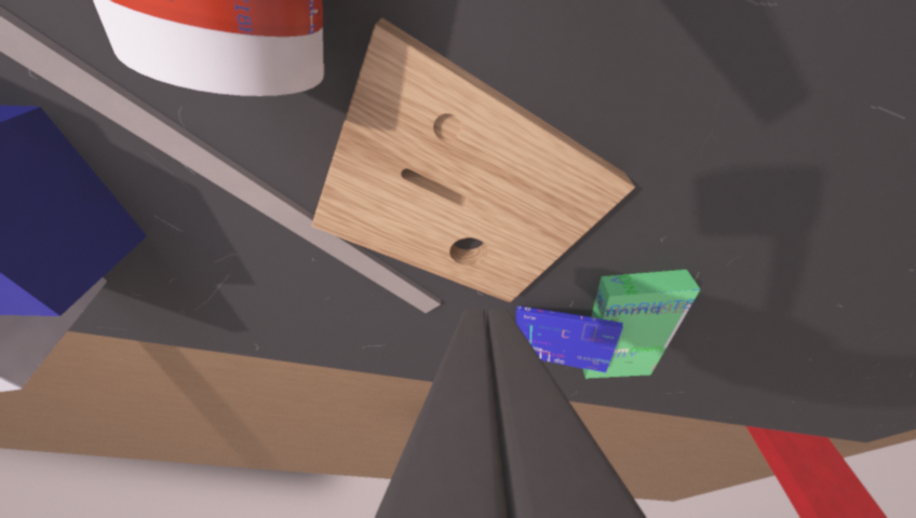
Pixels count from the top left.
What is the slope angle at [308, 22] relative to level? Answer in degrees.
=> 78
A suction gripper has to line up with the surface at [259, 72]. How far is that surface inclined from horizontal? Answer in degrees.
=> 43
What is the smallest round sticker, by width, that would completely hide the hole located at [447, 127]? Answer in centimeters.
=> 1.2
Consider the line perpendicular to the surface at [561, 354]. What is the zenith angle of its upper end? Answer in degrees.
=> 17
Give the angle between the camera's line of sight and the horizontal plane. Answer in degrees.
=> 46
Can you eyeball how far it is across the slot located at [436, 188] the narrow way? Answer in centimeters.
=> 0.6
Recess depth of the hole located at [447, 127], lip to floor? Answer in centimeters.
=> 0.4
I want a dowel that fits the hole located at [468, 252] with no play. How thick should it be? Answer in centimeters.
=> 2.2
